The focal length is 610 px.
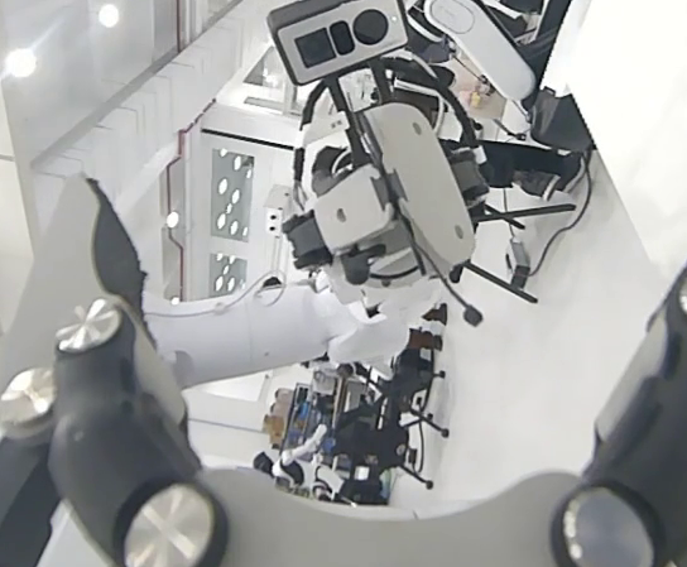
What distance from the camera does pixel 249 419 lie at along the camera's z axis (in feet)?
17.35

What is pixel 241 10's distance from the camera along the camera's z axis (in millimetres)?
5868

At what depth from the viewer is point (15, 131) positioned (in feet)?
14.40

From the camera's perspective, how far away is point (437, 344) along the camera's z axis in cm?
504.7

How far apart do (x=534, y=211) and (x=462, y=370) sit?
70.99 inches

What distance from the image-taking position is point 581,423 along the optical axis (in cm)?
215.3

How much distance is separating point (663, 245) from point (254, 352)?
0.47 meters

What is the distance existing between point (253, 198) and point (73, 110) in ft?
6.25

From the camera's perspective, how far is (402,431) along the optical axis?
473.6 cm

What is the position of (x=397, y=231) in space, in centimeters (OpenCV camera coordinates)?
(2.0, -1.8, 18.2)

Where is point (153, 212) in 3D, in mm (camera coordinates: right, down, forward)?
(-1920, -817, 6232)

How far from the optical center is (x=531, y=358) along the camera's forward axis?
2811 mm

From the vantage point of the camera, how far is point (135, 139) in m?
5.63

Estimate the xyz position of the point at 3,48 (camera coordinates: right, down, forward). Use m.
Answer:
(-2.386, -1.693, 4.029)

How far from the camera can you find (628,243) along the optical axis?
1.86 m
